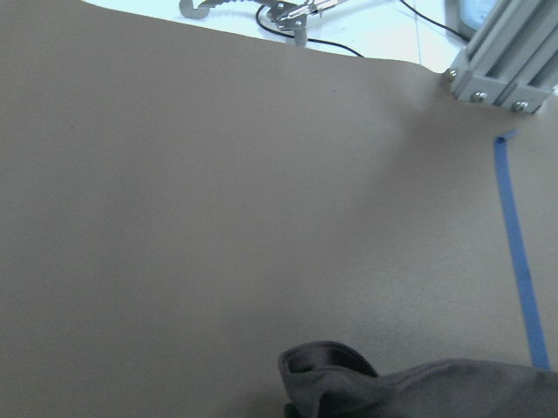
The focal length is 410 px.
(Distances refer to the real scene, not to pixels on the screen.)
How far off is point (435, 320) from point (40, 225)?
212mm

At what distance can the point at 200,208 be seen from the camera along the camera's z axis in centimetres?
22.9

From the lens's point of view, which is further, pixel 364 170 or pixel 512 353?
pixel 364 170

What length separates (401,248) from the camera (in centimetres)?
23.4

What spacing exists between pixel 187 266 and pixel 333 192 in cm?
9.7

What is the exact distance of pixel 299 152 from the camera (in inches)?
10.24

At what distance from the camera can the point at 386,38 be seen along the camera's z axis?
20.25 inches

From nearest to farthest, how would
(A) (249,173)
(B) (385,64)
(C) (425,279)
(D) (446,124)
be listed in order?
1. (C) (425,279)
2. (A) (249,173)
3. (D) (446,124)
4. (B) (385,64)

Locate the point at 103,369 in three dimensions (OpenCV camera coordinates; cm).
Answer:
(-7.8, 7.0, 17.9)

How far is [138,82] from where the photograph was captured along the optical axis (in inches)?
10.68

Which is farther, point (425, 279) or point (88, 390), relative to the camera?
point (425, 279)

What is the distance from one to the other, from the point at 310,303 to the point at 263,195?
0.069 m

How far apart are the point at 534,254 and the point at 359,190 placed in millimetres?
113

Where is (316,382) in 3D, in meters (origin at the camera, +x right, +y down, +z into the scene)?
(0.016, 0.077, 0.181)

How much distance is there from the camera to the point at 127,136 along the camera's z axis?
24.7 cm

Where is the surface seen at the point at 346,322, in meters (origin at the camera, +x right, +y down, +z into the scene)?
(0.034, 0.057, 0.206)

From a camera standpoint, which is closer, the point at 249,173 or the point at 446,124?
the point at 249,173

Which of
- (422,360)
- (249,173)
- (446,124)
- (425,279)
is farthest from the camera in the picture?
(446,124)

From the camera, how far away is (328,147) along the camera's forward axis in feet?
0.872

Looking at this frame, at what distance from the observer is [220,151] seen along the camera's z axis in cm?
25.2

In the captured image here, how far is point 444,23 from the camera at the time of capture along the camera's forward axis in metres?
0.550

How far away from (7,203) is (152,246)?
8.0cm

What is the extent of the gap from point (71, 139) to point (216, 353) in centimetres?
15.2
